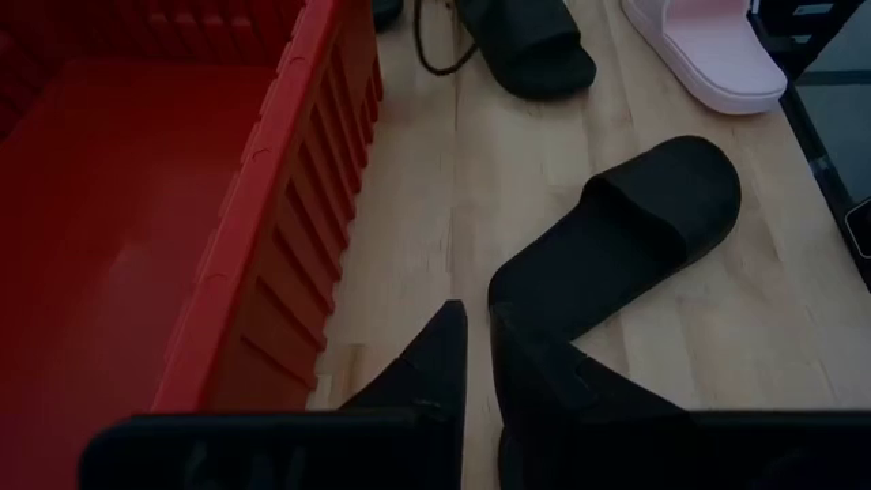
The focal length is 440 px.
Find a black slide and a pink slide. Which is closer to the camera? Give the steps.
Black slide: at (651, 218), depth ≈ 32.6 cm
Pink slide: at (697, 31), depth ≈ 47.1 cm
Depths: 32.6 < 47.1
Closer to the camera: black slide
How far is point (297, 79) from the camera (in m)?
0.230
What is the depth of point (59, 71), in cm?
50.9
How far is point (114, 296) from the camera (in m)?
0.373
